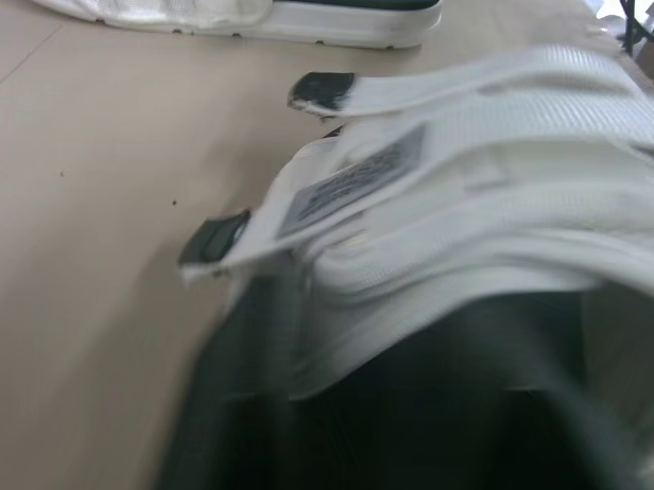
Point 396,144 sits 9.0 centimetres from the camera.
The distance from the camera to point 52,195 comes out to 16.0 centimetres.
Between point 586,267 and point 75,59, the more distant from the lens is point 75,59.
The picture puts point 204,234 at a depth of 11.5 centimetres.
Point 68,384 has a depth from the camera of 11.8 centimetres.
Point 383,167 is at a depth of 8.5 centimetres.
